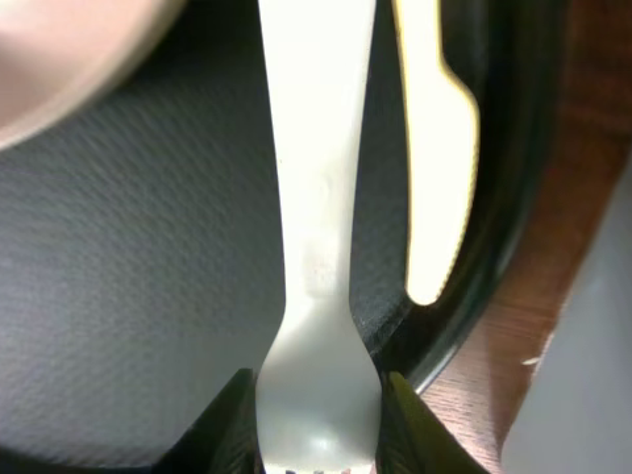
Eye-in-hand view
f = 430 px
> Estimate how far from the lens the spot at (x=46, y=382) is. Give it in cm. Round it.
19 cm
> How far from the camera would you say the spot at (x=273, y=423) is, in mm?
90 mm
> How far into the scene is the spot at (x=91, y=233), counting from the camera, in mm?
170 mm
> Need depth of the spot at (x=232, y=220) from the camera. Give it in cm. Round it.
16 cm
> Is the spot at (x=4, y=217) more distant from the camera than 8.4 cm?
yes
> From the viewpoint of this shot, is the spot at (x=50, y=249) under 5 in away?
no
